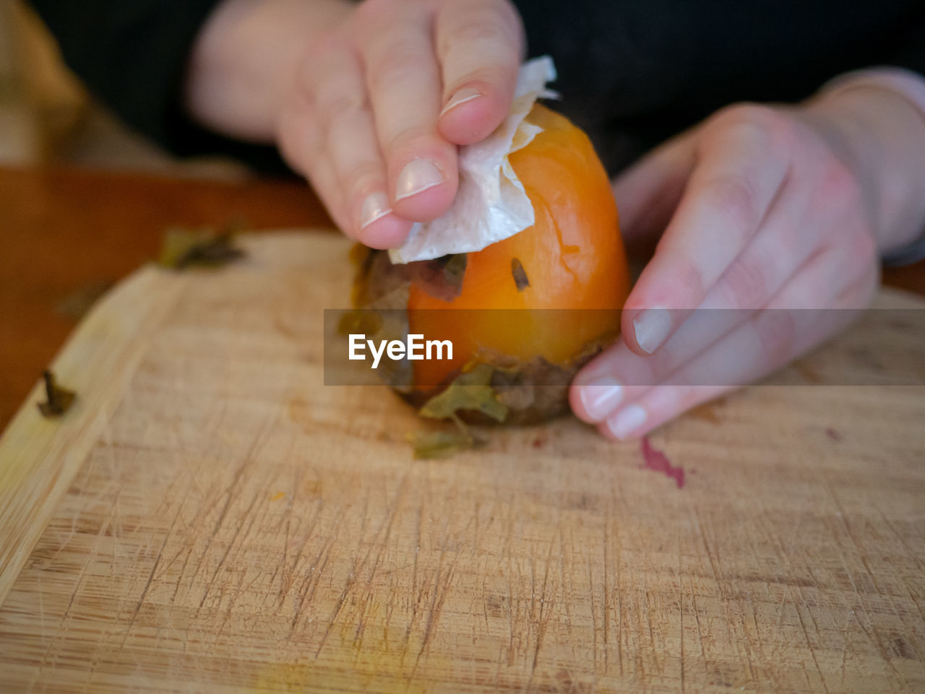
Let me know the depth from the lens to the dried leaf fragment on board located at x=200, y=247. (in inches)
12.8 inches
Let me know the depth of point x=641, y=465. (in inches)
9.9 inches
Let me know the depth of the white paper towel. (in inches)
8.8 inches
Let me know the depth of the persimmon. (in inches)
9.2 inches
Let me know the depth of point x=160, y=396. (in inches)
10.5 inches
